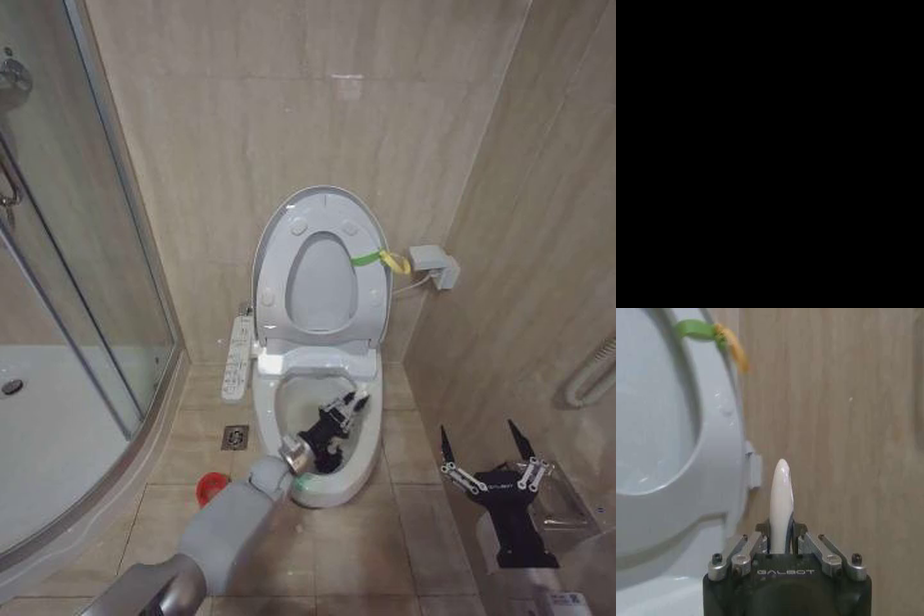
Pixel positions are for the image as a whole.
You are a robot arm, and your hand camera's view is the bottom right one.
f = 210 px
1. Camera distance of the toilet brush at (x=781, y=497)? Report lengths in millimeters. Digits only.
191
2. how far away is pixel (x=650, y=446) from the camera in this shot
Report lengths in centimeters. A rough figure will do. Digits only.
34
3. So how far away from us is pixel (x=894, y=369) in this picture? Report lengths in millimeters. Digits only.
495
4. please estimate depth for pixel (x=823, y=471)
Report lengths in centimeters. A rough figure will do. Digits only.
61
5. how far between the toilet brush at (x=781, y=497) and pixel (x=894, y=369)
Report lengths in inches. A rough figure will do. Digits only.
18
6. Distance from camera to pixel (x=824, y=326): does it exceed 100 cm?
No.
